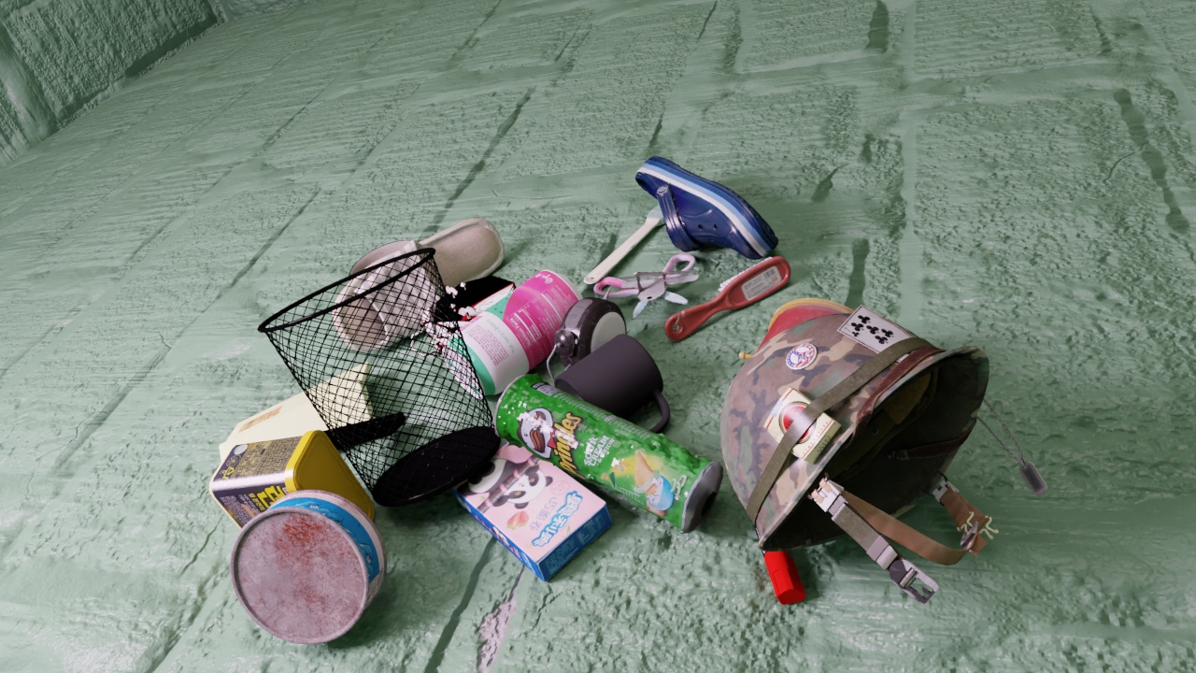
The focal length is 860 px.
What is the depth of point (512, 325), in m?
0.971
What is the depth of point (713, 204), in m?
1.065
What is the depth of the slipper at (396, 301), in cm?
115.9
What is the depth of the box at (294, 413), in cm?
102.5
